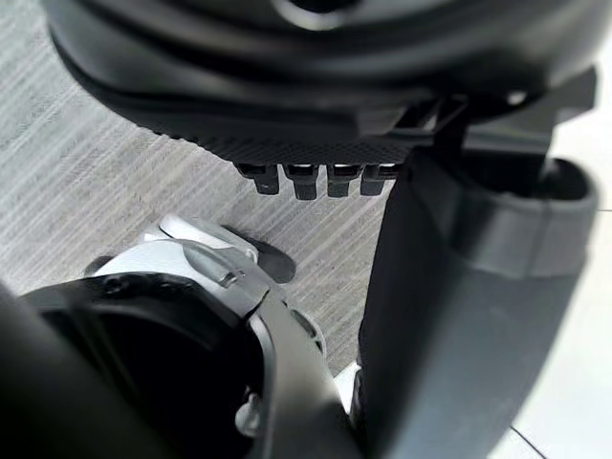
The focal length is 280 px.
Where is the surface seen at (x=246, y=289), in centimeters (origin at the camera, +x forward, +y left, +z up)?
(11.8, 3.0, -1.9)

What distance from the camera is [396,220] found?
0.201 ft

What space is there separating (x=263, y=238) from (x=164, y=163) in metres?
0.235

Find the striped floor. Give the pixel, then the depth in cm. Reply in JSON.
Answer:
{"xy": [77, 190], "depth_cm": 53.4}

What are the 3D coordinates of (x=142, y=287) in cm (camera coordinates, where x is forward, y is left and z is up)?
(10.5, 6.5, -1.6)

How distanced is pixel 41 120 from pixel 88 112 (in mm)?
85

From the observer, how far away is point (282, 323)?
9.0 cm

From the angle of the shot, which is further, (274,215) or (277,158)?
(274,215)

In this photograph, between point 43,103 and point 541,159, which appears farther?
point 43,103

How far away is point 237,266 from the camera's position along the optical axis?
0.144 meters

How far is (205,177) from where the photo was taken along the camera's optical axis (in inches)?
22.11

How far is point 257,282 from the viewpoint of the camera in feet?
0.422

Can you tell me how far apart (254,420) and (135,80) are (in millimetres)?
84

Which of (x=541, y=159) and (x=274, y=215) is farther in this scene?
(x=274, y=215)

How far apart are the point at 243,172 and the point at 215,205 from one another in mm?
487

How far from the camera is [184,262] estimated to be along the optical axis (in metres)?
0.134

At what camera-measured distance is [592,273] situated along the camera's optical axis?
456 millimetres

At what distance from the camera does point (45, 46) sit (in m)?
0.488
